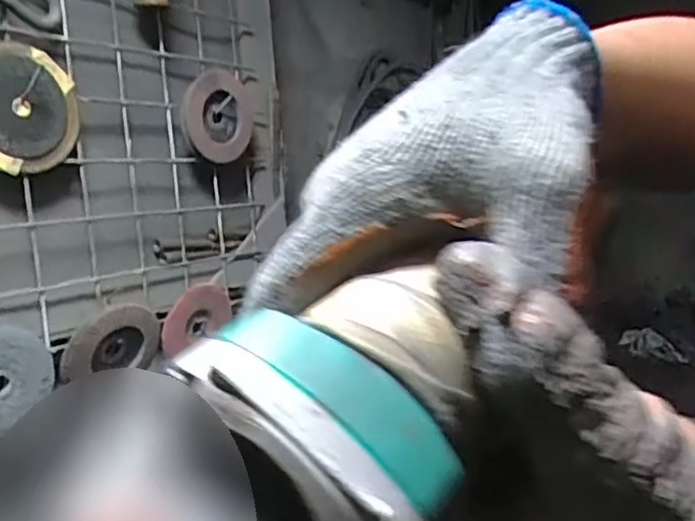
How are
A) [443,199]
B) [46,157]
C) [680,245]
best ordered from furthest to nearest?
[680,245] > [46,157] > [443,199]

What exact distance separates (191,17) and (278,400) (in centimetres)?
63.3

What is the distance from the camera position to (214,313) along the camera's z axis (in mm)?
684

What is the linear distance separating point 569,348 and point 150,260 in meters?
0.564

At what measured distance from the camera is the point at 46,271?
565 mm

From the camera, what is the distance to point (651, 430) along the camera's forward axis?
0.487 feet

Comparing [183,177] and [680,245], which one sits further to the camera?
[680,245]

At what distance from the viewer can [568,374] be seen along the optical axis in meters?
0.148

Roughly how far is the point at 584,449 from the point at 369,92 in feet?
3.153

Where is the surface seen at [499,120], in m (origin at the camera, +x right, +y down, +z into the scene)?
(0.043, -0.040, 0.187)

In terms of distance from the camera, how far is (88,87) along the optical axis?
1.961 ft

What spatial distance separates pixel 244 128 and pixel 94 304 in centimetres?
25.8

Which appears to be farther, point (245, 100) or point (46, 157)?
point (245, 100)

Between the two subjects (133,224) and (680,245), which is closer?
(133,224)

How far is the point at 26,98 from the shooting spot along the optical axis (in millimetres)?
534

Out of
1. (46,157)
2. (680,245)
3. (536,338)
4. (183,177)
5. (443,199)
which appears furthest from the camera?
(680,245)

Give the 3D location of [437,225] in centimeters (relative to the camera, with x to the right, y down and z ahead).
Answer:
(2.5, -1.0, 18.5)

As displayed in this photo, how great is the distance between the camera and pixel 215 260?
706 mm

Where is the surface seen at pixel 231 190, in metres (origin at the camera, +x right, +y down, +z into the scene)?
(-0.124, -0.076, 0.712)

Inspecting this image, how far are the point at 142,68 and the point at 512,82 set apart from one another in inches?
20.35

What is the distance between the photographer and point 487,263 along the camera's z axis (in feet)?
0.536

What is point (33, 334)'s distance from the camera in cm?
54.6

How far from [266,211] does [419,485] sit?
66.2 cm
